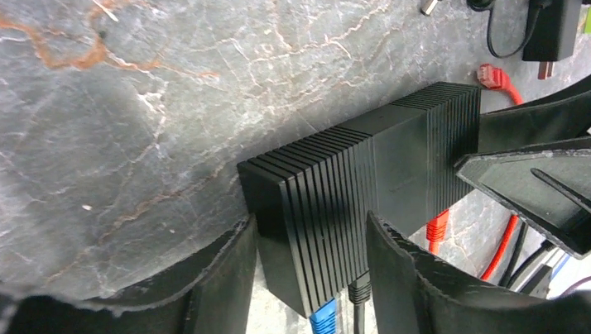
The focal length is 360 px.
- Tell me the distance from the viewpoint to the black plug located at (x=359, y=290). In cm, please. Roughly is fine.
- 19 cm
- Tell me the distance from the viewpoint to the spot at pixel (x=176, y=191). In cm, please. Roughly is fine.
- 13 cm
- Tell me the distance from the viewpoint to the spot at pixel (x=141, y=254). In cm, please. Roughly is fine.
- 13 cm
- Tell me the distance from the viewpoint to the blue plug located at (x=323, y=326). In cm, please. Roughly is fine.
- 18 cm
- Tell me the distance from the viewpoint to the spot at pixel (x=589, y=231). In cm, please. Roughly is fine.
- 18 cm
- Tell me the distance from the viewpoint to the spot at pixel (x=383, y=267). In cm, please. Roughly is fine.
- 10 cm
